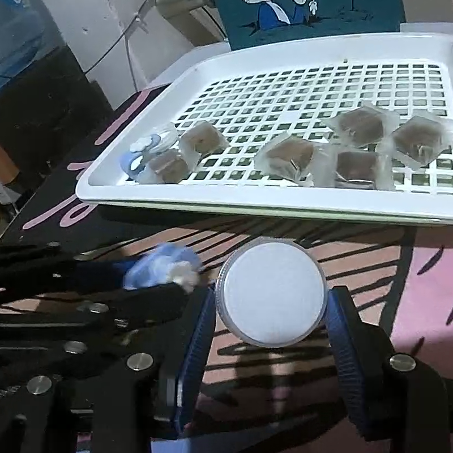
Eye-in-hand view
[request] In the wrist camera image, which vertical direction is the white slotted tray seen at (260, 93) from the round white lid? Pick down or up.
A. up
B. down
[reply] A
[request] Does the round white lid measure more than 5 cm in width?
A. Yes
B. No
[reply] B
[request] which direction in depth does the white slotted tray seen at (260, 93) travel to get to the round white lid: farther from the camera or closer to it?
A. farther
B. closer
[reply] B
